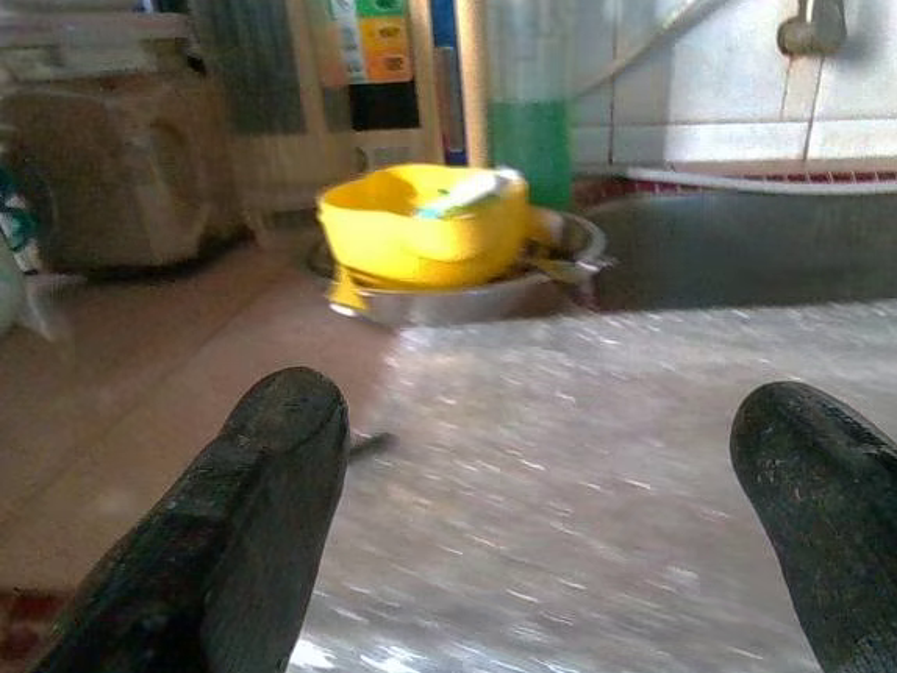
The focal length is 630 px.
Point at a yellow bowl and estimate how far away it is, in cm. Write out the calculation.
Location: (391, 247)
Opposite edges: (322, 226), (525, 226)
Span in pixels = 525 − 322 = 203 px
Physical span ≈ 9.9 cm
Depth = focal length × physical span ÷ span in pixels = 630 × 9.9 ÷ 203 = 30.7 cm
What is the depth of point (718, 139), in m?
0.602
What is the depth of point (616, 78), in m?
0.581
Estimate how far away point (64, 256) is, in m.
0.373
